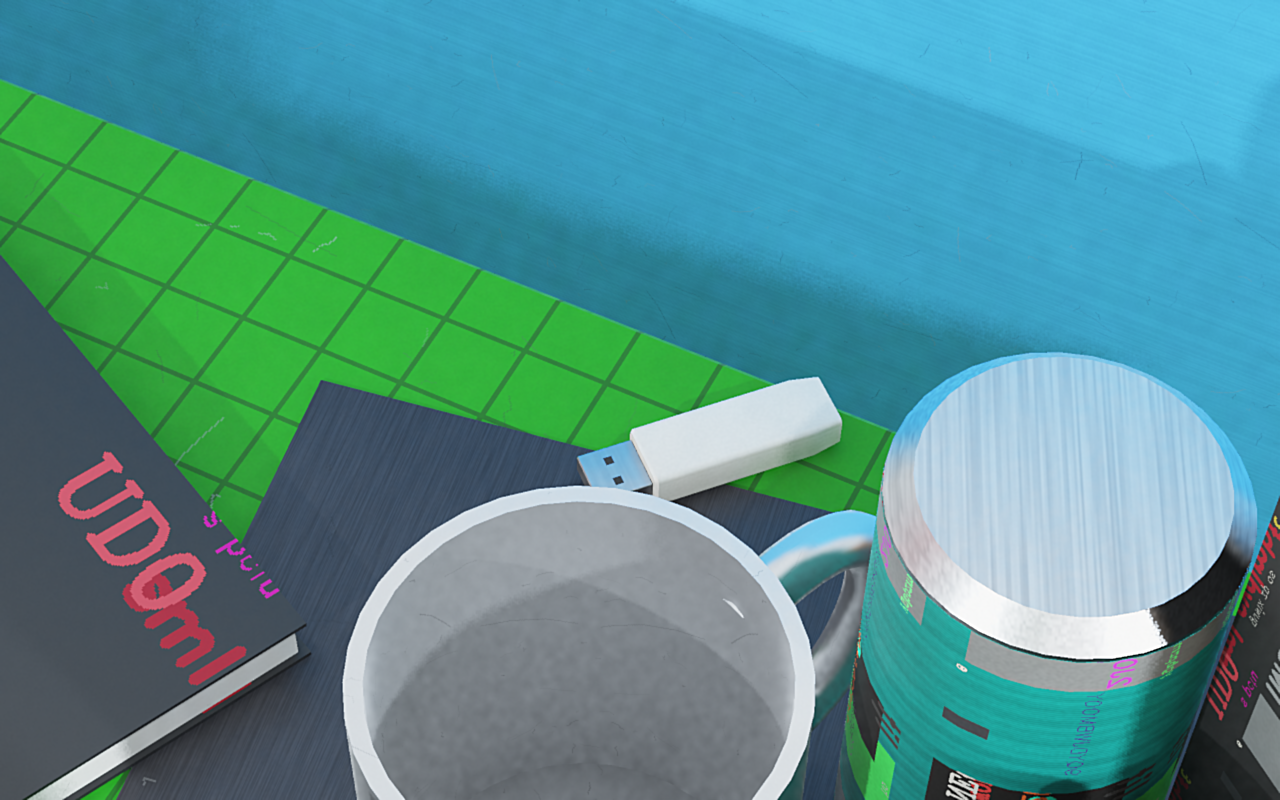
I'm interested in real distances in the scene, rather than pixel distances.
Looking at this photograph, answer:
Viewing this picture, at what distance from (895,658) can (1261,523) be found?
0.447m

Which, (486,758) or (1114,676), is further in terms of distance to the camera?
(486,758)

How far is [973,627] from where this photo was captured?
351 millimetres

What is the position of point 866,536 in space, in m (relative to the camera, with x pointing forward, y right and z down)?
(0.428, 0.038, 0.023)

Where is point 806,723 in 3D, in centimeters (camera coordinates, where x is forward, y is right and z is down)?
(38.8, 2.5, 4.9)

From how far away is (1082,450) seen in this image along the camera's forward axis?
364mm

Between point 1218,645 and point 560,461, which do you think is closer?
point 1218,645

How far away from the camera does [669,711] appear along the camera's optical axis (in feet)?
1.502

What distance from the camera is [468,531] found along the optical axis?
0.409 metres

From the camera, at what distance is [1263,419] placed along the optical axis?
75.8 centimetres

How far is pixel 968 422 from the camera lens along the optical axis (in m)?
0.367

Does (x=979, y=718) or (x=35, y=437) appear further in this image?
(x=35, y=437)

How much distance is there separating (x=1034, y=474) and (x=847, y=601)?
0.097 m

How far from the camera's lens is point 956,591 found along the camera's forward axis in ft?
1.155

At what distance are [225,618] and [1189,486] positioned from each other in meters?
0.205

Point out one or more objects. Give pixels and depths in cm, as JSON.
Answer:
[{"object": "USB stick", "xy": [718, 442], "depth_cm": 51.9}]

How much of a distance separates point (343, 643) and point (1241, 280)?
1.068 feet

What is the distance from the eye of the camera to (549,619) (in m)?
0.439
